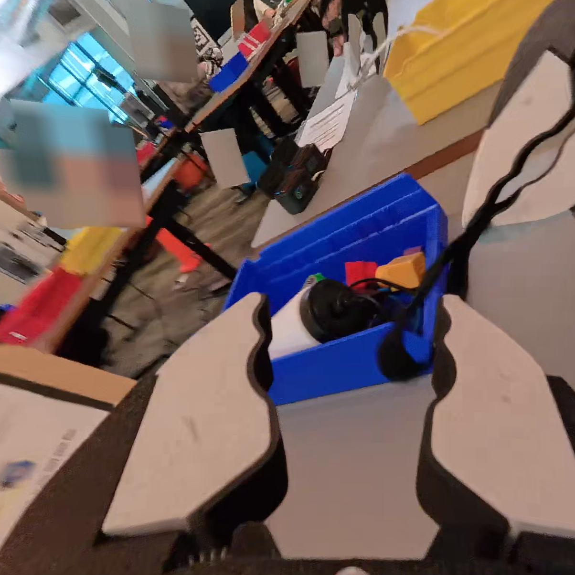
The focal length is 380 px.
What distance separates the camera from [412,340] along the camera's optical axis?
312 millimetres

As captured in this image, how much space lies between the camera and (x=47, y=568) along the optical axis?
2.28 inches

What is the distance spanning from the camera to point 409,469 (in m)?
0.312

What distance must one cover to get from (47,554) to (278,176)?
81.1cm

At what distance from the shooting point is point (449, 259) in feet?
0.740

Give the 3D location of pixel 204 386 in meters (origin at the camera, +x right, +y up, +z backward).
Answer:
(-0.017, -0.023, -0.089)

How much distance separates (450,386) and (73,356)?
6.198 ft

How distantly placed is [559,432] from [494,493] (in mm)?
21

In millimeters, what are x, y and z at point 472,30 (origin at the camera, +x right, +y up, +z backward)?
(265, 354, -542)

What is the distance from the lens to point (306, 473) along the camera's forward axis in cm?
39.5

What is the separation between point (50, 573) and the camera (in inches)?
2.24

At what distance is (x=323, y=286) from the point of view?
369mm

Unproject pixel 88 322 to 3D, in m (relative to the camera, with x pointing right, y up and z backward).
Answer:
(-0.778, -0.167, -1.742)

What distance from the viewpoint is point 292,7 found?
4212 mm

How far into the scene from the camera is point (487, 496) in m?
0.055
